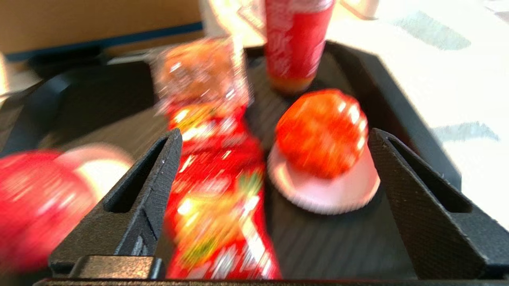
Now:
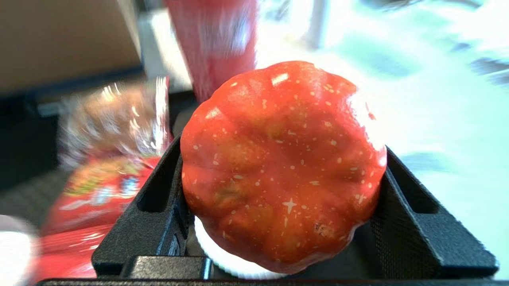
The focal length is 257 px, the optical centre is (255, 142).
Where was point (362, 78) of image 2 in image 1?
[413, 50]
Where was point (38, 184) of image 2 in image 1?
[126, 124]
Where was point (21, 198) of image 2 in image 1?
[114, 135]
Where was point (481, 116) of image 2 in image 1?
out of view
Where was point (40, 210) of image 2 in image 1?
[132, 146]
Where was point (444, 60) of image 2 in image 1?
[496, 37]
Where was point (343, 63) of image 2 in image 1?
[394, 34]
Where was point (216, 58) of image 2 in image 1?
[302, 19]
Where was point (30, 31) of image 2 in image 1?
out of view
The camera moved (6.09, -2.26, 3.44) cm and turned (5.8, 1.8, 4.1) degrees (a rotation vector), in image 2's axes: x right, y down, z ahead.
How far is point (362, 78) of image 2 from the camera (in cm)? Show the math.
Match in image 1: (413, 50)
Lens distortion: small
Corrected for the turn = (413, 50) rotated by (-5.8, -1.8, -4.1) degrees = (392, 70)
Shift in x = 392 - 362 = 30 px
Pixels from centre = 392 - 255 = 137 px
Depth = (focal length × move right - pixels from centre × move ahead) / shift = (257 × 6.09 - 137 × 3.44) / 30 = (1565.13 - 471.28) / 30 = 1093.85 / 30 = 36.5 cm
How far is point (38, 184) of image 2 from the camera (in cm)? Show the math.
Match in image 1: (126, 124)
Lens distortion: small
Corrected for the turn = (126, 124) rotated by (-5.8, -1.8, -4.1) degrees = (116, 160)
Shift in x = 116 - 38 = 78 px
Pixels from centre = 116 - 255 = -139 px
Depth = (focal length × move right - pixels from centre × move ahead) / shift = (257 × 6.09 - (-139) × 3.44) / 78 = (1565.13 - (-478.16)) / 78 = 2043.29 / 78 = 26.2 cm
